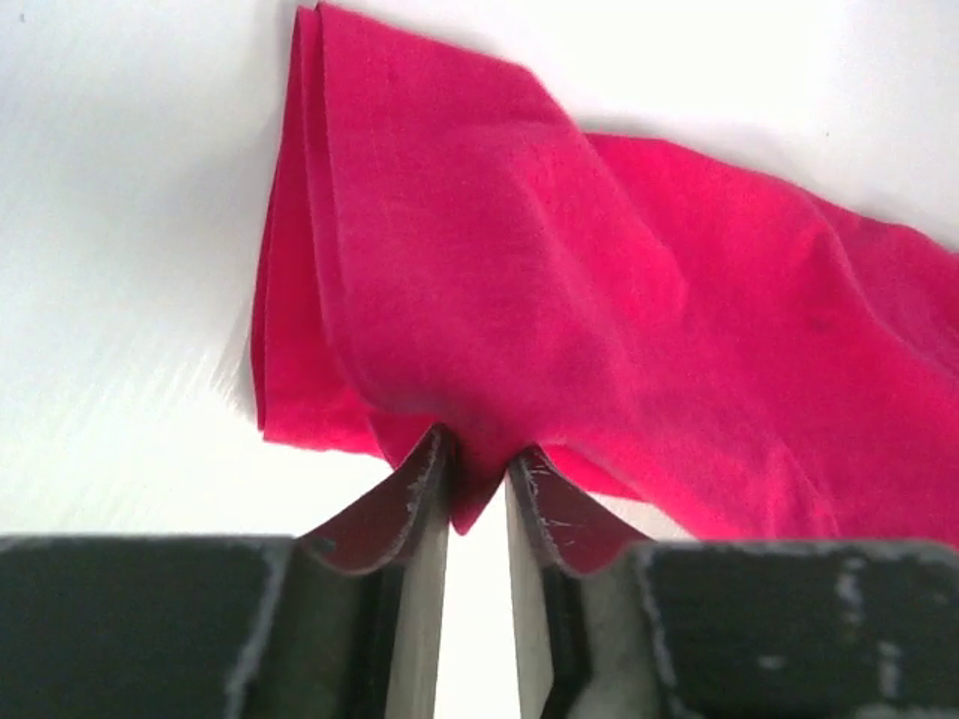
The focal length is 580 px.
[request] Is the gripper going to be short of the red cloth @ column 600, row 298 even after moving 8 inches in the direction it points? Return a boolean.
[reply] False
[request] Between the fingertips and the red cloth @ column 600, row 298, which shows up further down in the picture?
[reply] The fingertips
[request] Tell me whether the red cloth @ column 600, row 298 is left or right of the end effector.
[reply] Right
